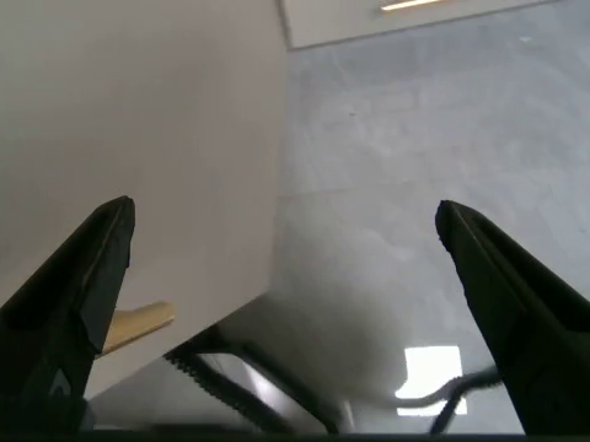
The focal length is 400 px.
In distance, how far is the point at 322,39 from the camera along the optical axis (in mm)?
649

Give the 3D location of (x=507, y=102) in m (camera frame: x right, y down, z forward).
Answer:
(0.356, -0.201, 0.711)

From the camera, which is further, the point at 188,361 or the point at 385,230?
the point at 385,230

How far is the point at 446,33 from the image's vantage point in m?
0.734

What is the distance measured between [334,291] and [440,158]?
0.956ft

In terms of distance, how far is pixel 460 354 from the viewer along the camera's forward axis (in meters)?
0.695

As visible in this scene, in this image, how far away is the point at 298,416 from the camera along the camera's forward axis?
487mm

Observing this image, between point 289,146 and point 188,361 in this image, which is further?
point 289,146

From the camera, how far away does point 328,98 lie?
73.8cm

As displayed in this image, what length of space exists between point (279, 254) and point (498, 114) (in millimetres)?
443

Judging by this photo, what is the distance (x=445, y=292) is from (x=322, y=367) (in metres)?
0.247

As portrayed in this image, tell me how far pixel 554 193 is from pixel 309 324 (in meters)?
0.462

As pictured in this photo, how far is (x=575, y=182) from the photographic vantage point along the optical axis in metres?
0.695

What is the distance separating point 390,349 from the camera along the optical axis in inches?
27.72

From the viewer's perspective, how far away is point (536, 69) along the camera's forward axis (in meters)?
0.712

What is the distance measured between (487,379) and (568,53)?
562 millimetres

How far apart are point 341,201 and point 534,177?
1.039 ft

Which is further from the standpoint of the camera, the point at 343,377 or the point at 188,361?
the point at 343,377

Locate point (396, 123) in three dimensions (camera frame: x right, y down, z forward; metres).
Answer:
(0.176, -0.172, 0.724)

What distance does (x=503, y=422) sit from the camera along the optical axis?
692 millimetres

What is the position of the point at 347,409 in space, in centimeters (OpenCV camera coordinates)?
(9.0, 32.9, 71.4)
